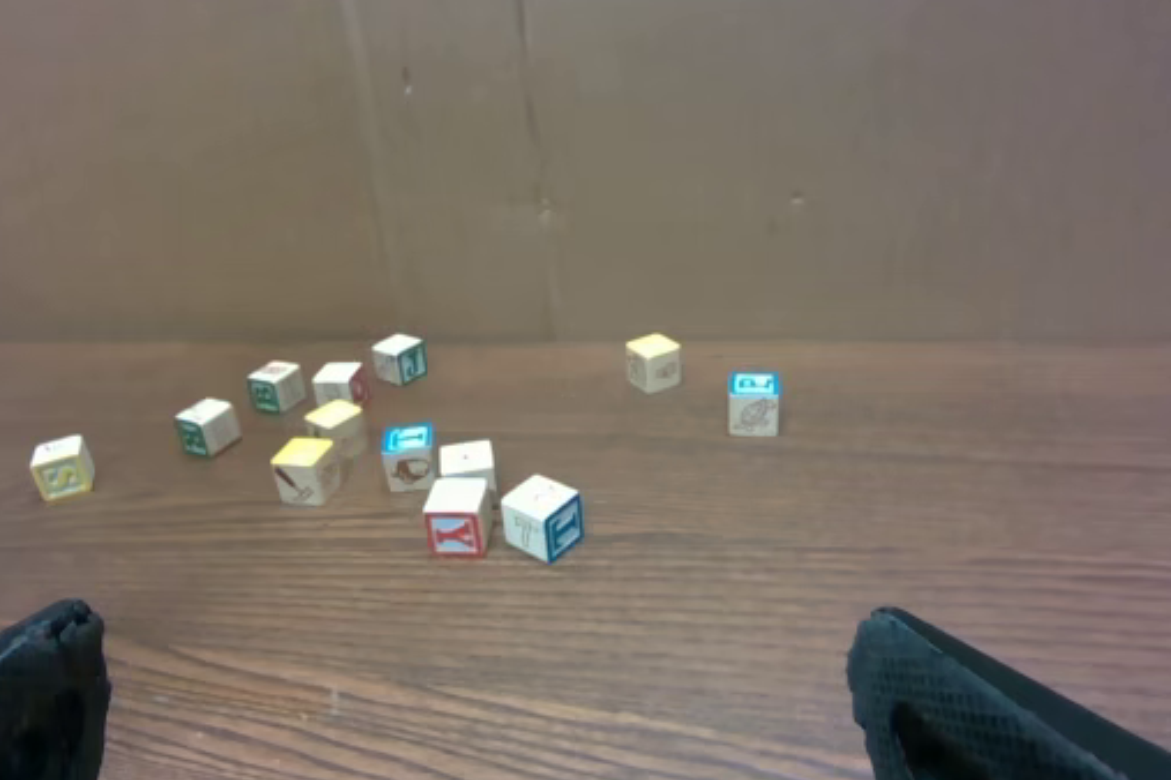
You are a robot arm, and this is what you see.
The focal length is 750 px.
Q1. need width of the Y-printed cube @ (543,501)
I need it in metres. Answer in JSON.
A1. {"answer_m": 0.045}

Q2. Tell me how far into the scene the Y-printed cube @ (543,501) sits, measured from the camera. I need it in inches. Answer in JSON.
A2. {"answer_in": 15.2}

